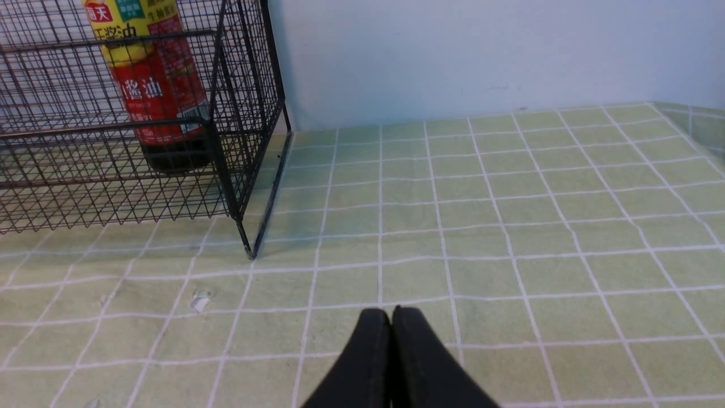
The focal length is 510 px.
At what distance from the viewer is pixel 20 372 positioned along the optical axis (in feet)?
1.08

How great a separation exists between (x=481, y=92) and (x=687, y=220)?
0.836ft

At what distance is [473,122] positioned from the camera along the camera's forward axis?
58.0 cm

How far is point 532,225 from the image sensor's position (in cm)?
41.5

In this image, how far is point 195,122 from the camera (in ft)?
1.11

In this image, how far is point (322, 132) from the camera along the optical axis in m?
0.59

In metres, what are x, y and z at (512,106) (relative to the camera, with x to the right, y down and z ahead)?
(0.159, -0.122, 0.588)

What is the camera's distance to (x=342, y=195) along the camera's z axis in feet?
1.56

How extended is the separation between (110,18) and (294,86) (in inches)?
8.50

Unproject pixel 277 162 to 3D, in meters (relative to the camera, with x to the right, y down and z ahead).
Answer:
(-0.100, -0.053, 0.536)

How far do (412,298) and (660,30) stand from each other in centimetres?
41.1

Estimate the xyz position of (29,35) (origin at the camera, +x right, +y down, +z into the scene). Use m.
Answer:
(-0.362, -0.187, 0.542)

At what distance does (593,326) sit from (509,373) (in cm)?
6.8

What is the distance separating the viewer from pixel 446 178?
48.5cm

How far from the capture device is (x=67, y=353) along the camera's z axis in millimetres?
339

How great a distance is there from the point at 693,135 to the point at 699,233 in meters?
0.23

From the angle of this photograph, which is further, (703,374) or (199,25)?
(199,25)

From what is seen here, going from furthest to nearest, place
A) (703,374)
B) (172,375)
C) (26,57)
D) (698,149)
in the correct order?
1. (26,57)
2. (698,149)
3. (172,375)
4. (703,374)

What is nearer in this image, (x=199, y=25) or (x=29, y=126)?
(x=199, y=25)

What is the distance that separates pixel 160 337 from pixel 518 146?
1.228 ft

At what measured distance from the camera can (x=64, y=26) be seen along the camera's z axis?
53.7 centimetres

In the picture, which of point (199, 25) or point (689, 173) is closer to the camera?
point (689, 173)

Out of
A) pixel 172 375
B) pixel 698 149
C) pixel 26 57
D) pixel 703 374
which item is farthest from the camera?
pixel 26 57
